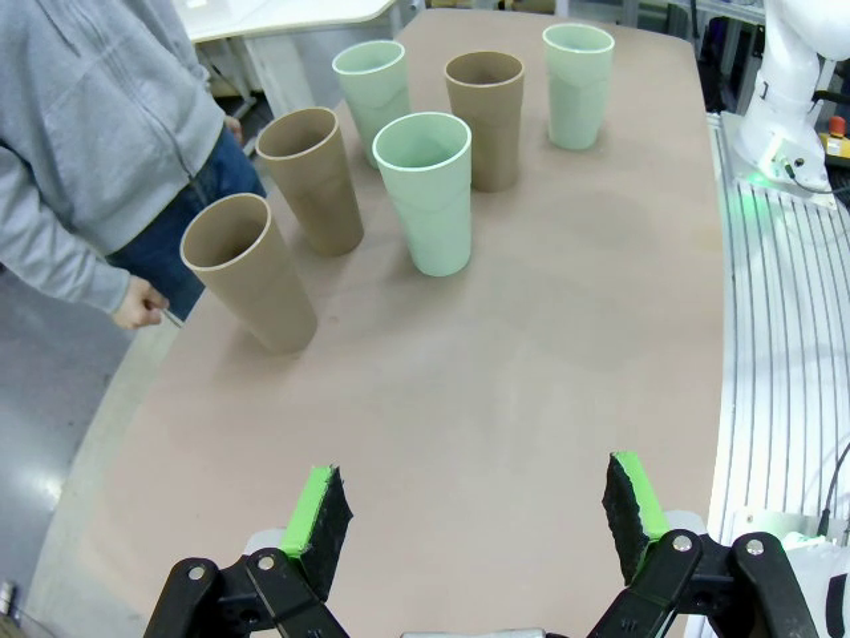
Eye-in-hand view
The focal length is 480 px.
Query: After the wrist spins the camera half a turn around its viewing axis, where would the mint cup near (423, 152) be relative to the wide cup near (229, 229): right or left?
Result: left
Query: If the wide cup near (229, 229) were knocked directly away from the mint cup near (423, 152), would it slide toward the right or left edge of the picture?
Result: left
